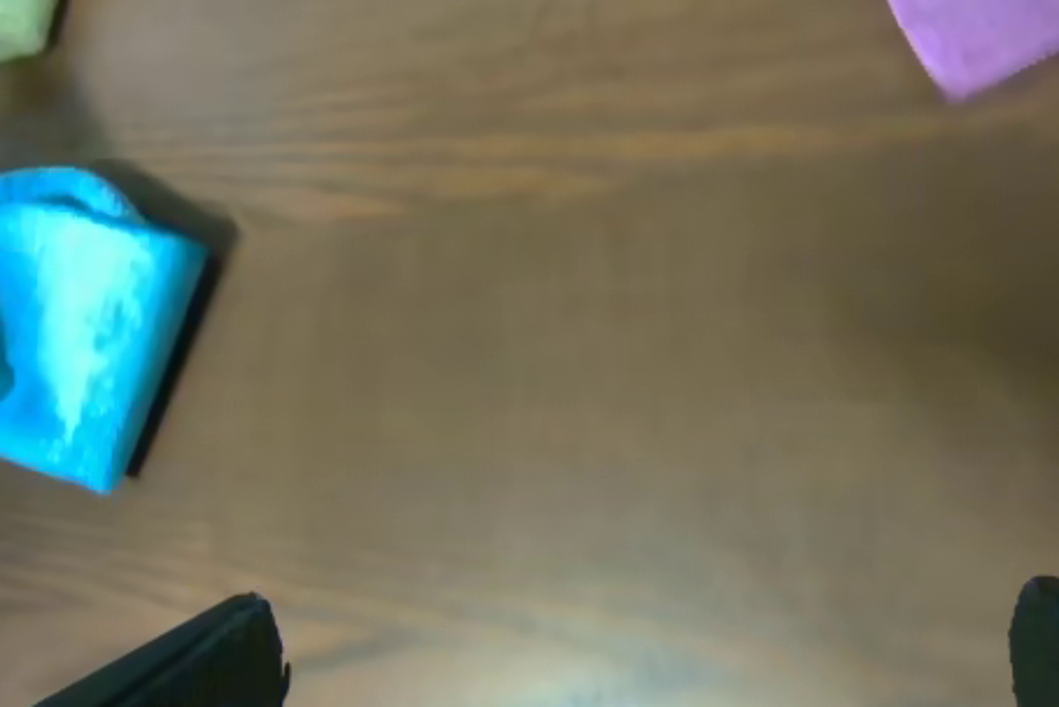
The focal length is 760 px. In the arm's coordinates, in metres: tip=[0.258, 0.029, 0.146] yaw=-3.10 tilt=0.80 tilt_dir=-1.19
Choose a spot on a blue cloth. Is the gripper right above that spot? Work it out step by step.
Blue cloth: at (31, 358)
Going straight down, the gripper lands at: (793, 629)
Error right in the image ~ -0.345 m
Error up in the image ~ 0.116 m
Image right, in the arm's axes = (cos(yaw), sin(yaw)) = (cos(-3.10), sin(-3.10)) = (-0.999, -0.042)
Image up, in the arm's axes = (-sin(yaw), cos(yaw)) = (0.042, -0.999)
Move = error right * image right + error up * image up = -0.345 * (-0.999, -0.042) + 0.116 * (0.042, -0.999) = (0.350, -0.101) m
New position = tip + move = (0.258, 0.029) + (0.350, -0.101) = (0.608, -0.072) m
Distance to move = sqrt(0.350**2 + (-0.101)**2) = 0.364 m
Lined up (within 0.02 m)? 0.364 >= 0.02, so no
